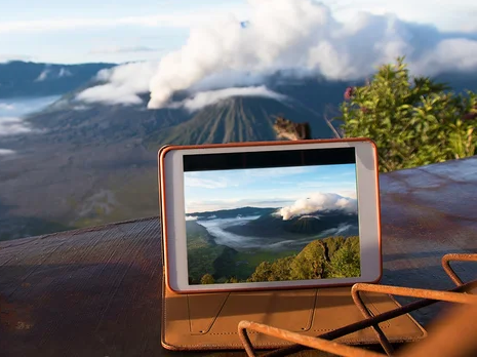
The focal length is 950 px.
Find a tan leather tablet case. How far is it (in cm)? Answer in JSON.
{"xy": [274, 311], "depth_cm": 80.0}
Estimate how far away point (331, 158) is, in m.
0.824
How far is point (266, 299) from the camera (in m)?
0.824
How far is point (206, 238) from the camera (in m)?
0.826
